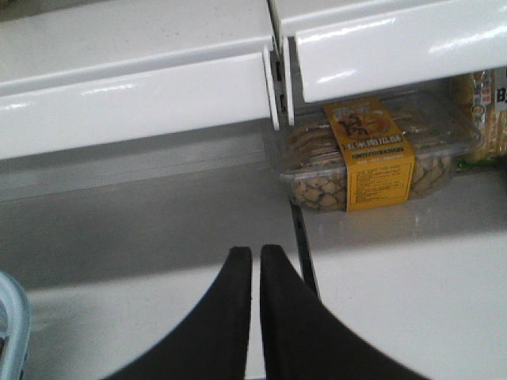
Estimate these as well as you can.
The axial distance from the jaws to the yellow label is 31.1 centimeters.
For the arm to point straight at the light blue basket, its up/down shift in the gripper's own frame is 12.5 centimeters down.
From where the picture was taken, the light blue basket is about 29.4 centimeters away.
